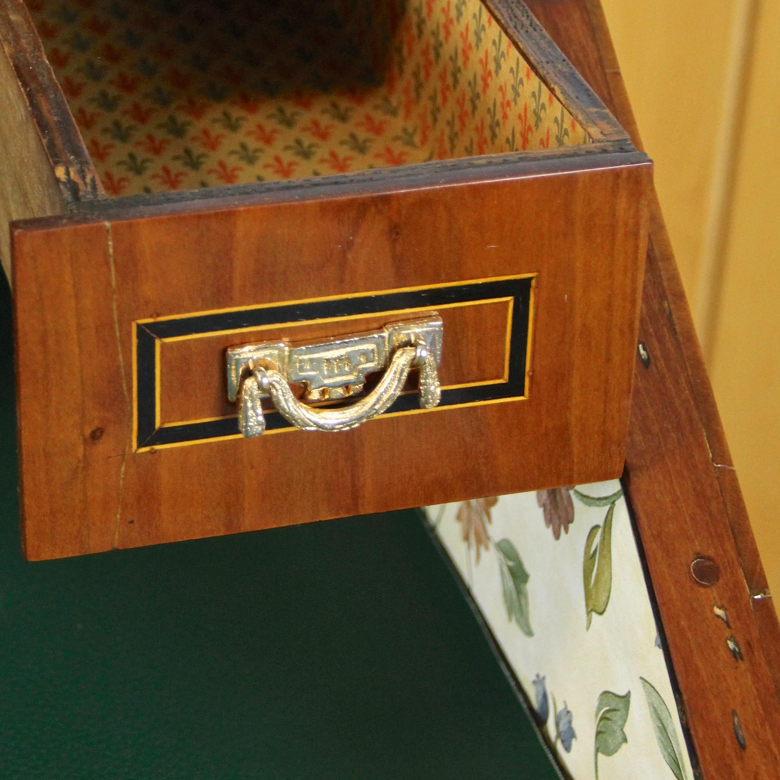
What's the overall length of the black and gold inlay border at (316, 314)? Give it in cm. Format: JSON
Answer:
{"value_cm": 10.3}
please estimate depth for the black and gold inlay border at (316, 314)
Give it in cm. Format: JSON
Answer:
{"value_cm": 67.0}
